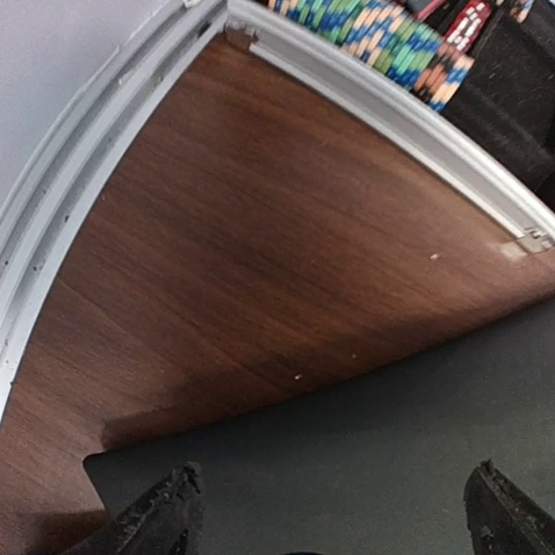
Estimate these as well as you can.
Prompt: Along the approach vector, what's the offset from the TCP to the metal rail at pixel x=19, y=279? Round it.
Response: Close to 3 inches.

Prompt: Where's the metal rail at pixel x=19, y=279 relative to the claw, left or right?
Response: left

